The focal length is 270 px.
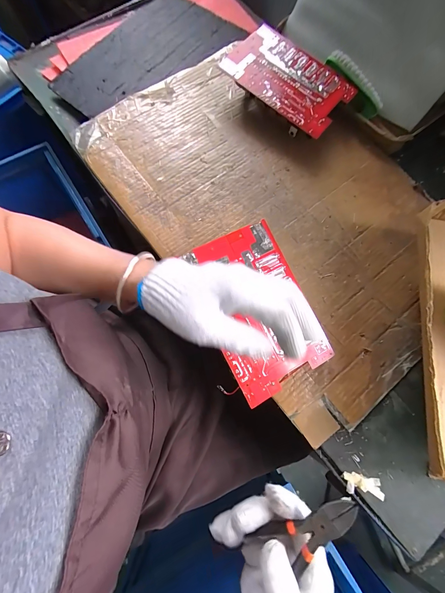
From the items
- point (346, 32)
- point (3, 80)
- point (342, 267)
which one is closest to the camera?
point (342, 267)

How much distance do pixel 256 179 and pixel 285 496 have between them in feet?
1.34

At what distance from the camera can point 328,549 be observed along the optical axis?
0.45 metres

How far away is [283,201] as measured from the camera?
419 millimetres

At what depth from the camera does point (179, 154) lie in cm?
43.0

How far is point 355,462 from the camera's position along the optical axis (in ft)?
1.09

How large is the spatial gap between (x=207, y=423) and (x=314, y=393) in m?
0.20

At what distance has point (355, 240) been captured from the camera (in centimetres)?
40.6

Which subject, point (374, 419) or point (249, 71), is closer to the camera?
point (374, 419)

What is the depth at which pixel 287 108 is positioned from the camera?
16.12 inches

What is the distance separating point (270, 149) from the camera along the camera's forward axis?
43.9 centimetres

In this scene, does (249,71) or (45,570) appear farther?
(249,71)

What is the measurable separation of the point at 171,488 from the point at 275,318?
0.37 metres

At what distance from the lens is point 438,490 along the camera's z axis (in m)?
0.33

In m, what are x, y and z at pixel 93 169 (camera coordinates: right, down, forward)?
(-0.200, -0.198, 0.415)

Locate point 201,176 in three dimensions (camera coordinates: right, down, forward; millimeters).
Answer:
(-33, -192, 426)

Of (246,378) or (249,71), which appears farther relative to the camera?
(249,71)

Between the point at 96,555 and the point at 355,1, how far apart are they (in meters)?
0.76

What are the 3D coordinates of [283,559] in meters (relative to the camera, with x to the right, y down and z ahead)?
(0.047, 0.203, 0.206)

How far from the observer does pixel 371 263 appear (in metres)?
0.40

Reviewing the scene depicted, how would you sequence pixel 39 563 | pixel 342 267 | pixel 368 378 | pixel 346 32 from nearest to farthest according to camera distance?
pixel 39 563 → pixel 368 378 → pixel 342 267 → pixel 346 32

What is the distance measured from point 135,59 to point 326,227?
578mm

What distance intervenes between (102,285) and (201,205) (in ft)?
0.70
